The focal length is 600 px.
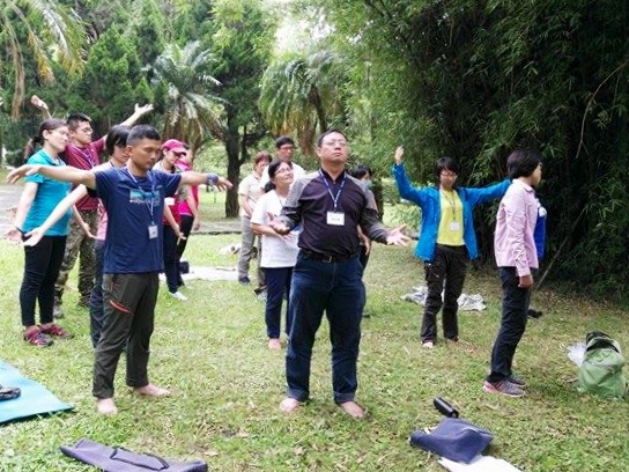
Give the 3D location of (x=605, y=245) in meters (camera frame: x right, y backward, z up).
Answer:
(3.09, -6.23, -0.10)

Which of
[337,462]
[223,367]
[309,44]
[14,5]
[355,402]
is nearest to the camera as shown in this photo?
[337,462]

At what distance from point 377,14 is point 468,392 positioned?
4.49 m

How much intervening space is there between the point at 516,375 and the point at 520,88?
3.28m

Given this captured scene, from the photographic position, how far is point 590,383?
3.81 meters

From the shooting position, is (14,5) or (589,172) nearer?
(589,172)

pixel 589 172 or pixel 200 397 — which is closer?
pixel 200 397

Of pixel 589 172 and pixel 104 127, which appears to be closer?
pixel 589 172

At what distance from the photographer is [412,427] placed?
319 centimetres

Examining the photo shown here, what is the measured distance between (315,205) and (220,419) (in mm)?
1230

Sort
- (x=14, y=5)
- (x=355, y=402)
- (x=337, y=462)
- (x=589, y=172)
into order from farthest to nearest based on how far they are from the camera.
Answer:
(x=14, y=5) > (x=589, y=172) > (x=355, y=402) > (x=337, y=462)

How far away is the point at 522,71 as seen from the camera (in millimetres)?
6106

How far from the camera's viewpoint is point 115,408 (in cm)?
315

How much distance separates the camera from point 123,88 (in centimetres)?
1681

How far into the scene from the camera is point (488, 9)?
5.68 metres

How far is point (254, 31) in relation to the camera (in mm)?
17254

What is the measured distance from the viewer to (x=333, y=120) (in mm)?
13237

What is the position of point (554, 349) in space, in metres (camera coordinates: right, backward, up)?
(2.01, -4.93, -0.95)

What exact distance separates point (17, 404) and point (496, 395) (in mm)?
2737

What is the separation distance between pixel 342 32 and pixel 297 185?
4544 mm

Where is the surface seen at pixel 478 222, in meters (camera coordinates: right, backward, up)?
(2.10, -7.59, 0.17)

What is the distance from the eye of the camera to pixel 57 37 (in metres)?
10.7

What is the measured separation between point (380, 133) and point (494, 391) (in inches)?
195
